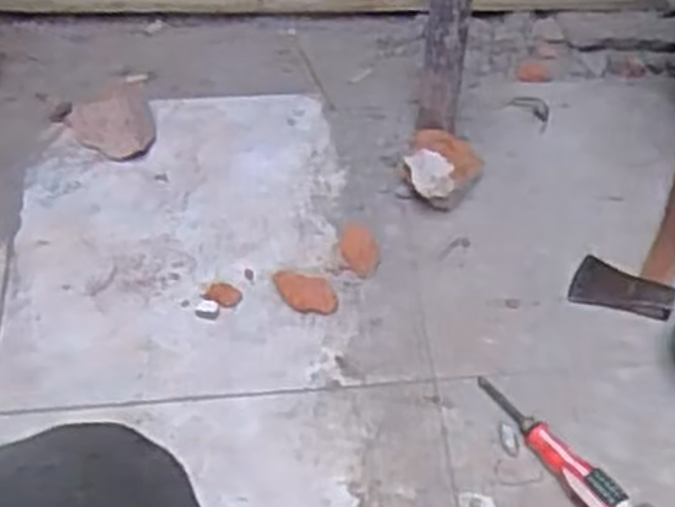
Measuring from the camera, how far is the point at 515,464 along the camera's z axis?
0.87 meters

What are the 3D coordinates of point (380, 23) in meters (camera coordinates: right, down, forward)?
(0.054, -0.285, 1.223)

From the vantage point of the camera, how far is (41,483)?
45.1cm

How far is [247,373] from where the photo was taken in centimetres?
92.6

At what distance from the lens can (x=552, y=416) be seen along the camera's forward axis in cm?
89.2

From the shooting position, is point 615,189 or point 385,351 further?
point 615,189

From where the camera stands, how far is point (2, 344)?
3.092ft

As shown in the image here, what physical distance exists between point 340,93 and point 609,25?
355 mm

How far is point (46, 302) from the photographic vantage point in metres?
0.97

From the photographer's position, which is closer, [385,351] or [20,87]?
[385,351]

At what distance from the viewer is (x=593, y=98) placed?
1.16 meters

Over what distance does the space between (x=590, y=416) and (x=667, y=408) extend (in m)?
0.07

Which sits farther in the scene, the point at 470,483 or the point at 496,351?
the point at 496,351

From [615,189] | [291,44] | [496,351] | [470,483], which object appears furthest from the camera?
[291,44]

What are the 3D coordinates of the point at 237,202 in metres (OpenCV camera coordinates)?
(-0.105, -0.054, 1.061)

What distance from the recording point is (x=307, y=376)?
3.035ft

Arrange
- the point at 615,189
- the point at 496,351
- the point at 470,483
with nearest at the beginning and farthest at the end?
the point at 470,483, the point at 496,351, the point at 615,189

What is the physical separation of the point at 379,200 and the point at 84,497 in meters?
0.65

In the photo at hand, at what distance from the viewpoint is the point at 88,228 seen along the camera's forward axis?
103.0cm

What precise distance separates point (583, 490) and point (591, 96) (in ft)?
1.69

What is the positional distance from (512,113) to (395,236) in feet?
0.79

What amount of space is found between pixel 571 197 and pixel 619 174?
0.07 meters

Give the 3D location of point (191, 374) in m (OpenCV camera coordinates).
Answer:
(-0.133, 0.111, 0.927)
